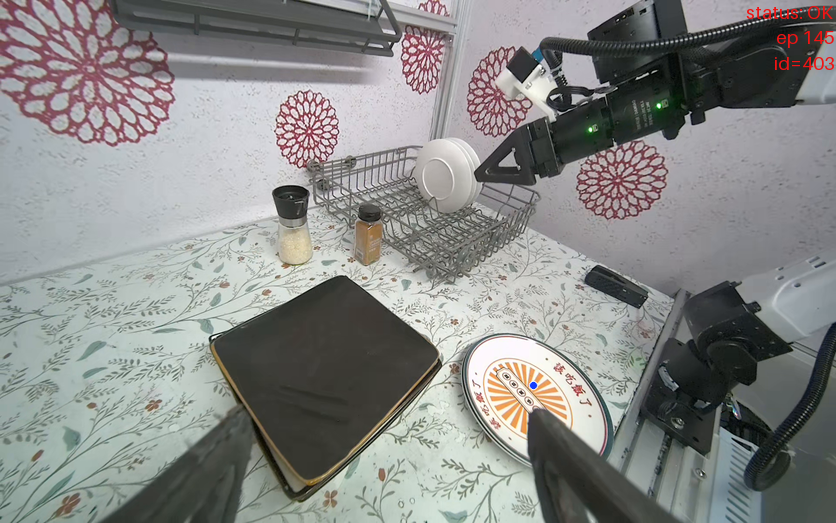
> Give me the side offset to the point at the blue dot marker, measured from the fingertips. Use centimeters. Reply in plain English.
Close to 19.4 cm to the right.
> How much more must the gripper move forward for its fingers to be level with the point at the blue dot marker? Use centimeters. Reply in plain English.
21.9 cm along the approach axis.
